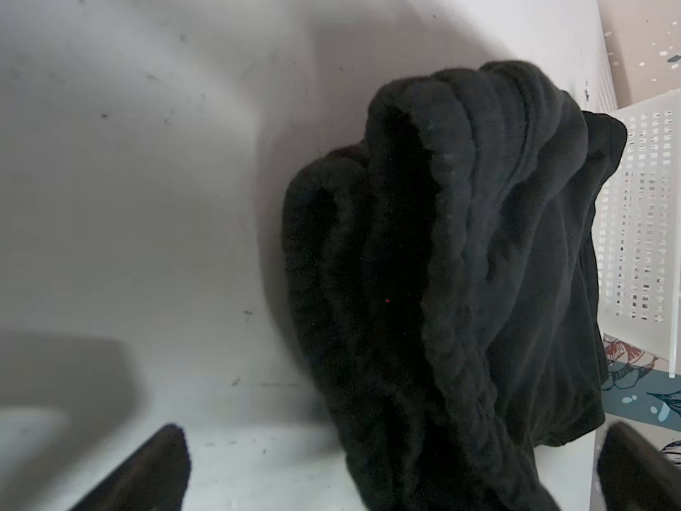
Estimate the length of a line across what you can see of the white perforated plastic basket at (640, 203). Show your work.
Physical size ≈ 29.3 cm
Opposite edges: (632, 344), (642, 102)
Size in the image = √((642 − 632)² + (344 − 102)²) = 242 px
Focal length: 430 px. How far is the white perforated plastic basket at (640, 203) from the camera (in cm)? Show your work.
Distance from the camera = focal length × physical size ÷ size in the image = 430 × 29.3 ÷ 242 = 52.1 cm
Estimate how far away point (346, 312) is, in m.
0.127
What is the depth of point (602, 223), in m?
0.569
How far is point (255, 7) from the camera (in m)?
0.128
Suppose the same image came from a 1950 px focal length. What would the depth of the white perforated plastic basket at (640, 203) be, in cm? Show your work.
Distance from the camera = focal length × physical size ÷ size in the image = 1950 × 29.3 ÷ 242 = 236.1 cm
